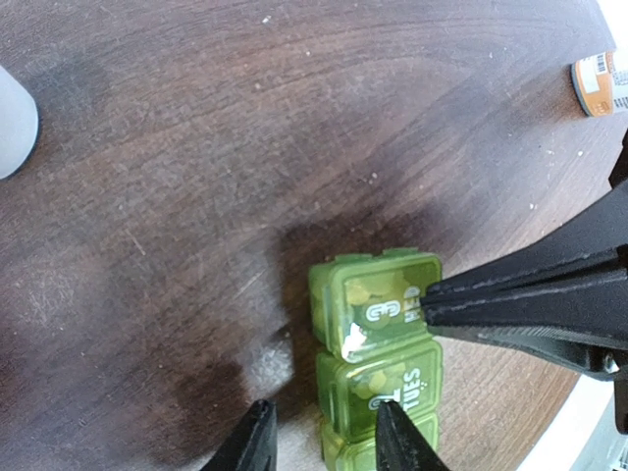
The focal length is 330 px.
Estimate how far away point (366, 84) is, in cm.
11.7
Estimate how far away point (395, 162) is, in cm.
12.3
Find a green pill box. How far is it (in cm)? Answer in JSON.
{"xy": [367, 314], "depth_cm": 9.1}
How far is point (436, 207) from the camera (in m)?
0.13
